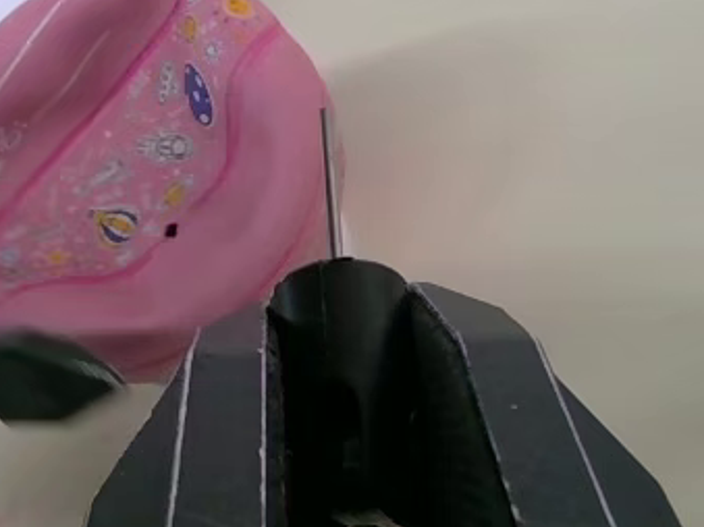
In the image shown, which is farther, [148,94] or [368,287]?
[148,94]

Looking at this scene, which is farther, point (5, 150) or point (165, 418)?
point (5, 150)

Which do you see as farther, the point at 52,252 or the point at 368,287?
the point at 52,252

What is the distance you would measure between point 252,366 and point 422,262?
0.24m

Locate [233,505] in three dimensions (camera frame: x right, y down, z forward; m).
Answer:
(-0.009, 0.019, 0.063)

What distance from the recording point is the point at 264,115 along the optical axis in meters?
0.27

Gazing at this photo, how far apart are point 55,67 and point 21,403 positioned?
148 millimetres

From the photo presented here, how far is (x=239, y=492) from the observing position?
2.50 inches

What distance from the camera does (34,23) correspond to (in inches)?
11.73

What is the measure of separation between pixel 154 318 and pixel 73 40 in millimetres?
110

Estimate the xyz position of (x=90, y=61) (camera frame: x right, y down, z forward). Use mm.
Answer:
(-99, -77, 300)

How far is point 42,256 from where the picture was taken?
31.0 centimetres

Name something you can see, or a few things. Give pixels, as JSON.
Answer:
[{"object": "thin metal needle", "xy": [329, 183]}]

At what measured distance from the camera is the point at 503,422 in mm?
70

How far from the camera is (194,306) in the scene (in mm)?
277

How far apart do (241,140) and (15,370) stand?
110mm

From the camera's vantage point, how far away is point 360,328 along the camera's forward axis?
0.09 meters

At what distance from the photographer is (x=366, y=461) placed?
8.1 centimetres
